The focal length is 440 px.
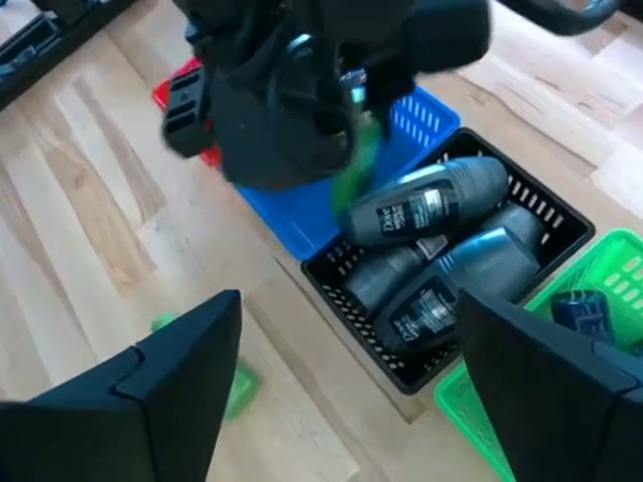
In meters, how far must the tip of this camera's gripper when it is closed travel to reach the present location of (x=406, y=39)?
0.14

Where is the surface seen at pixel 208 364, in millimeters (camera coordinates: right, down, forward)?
(-21, 23, 82)

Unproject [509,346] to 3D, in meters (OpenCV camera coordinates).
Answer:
(0.036, 0.020, 0.083)

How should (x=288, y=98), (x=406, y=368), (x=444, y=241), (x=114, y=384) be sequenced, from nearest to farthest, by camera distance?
(x=114, y=384) < (x=288, y=98) < (x=406, y=368) < (x=444, y=241)

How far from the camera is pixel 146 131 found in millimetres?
457

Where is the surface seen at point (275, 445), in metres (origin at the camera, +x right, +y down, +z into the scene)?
(-0.034, 0.148, 0.316)

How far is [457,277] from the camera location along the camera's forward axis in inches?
9.80

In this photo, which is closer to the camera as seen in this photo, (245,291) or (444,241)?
(444,241)

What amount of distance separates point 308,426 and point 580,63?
0.36m

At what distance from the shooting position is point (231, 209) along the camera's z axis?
397mm

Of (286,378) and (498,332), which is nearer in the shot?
(498,332)

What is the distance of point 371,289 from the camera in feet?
0.97

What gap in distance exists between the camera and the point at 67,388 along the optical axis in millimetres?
61

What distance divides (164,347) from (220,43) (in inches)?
6.02

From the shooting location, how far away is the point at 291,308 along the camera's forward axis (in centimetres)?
35.0

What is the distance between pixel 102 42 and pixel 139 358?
58.2 cm

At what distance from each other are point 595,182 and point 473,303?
11.46 inches

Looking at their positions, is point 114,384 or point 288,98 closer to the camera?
point 114,384

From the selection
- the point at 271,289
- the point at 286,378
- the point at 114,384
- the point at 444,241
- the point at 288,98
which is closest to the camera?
the point at 114,384

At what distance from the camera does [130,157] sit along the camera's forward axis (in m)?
0.45

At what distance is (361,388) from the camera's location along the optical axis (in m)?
0.32

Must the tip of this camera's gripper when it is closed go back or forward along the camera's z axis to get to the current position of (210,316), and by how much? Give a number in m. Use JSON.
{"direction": "back", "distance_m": 0.021}

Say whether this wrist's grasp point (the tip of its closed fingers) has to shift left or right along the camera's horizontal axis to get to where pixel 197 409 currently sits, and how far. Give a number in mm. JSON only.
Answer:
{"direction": "left", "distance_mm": 32}

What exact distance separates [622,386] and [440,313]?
201 mm

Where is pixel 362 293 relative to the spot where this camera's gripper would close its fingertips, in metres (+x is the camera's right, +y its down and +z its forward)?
(0.018, 0.017, 0.186)

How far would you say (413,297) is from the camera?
0.27m

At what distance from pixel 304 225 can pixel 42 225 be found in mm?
287
